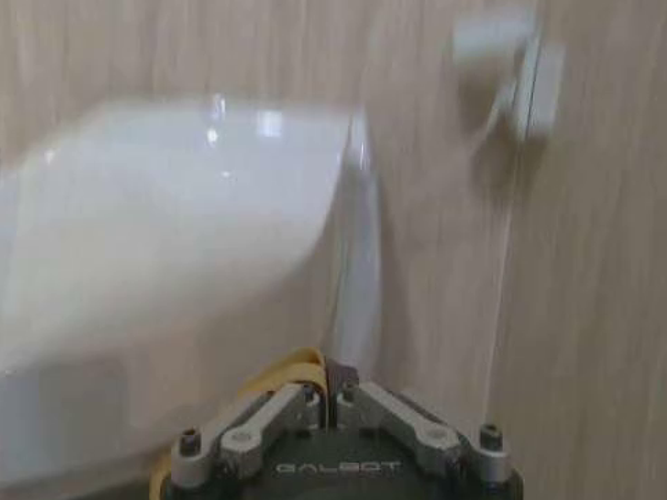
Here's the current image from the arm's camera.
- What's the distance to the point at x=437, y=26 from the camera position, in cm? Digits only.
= 69.8
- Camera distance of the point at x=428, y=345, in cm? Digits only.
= 78.9
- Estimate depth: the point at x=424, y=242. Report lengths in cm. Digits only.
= 76.0
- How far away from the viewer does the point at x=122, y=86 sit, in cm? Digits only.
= 75.4
